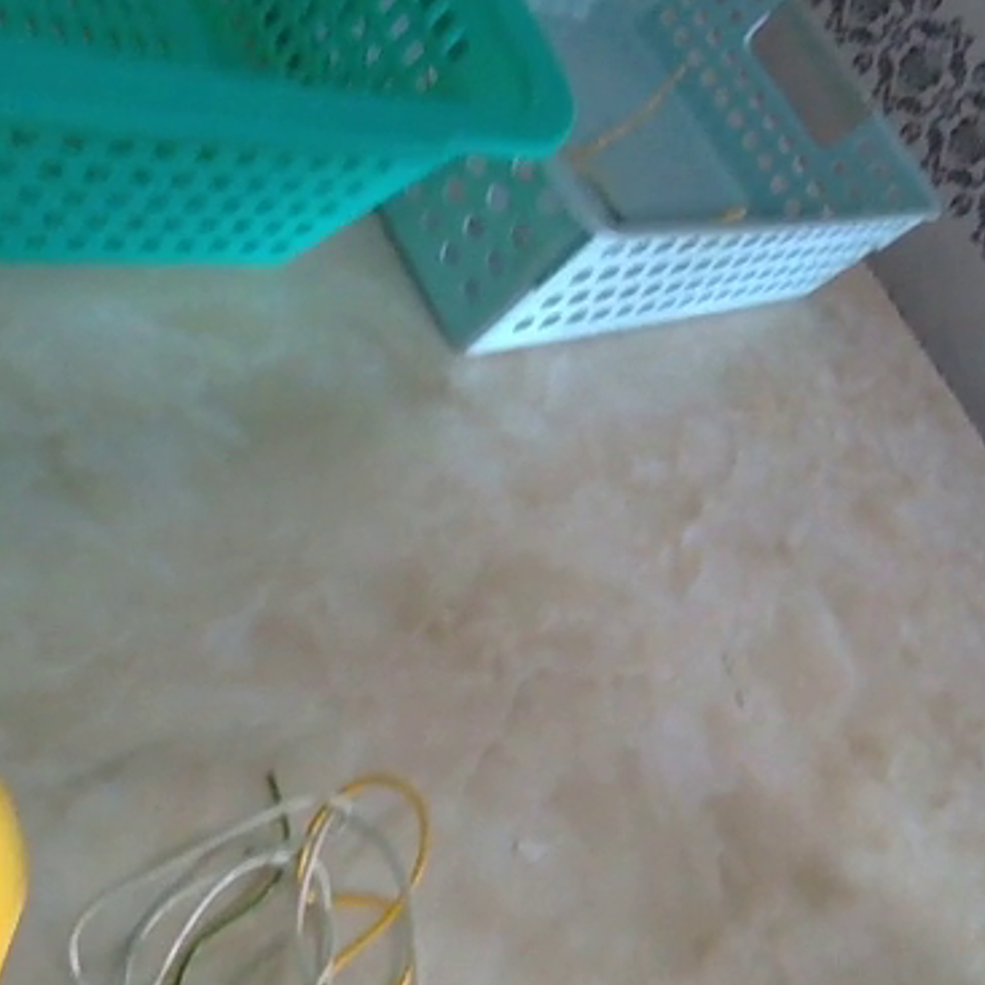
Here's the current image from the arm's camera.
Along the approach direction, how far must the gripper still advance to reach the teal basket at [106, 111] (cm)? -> The teal basket at [106, 111] is 12.9 cm ahead.
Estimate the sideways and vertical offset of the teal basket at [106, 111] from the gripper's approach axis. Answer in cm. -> It's 8.1 cm left and 4.3 cm up in the gripper's frame.
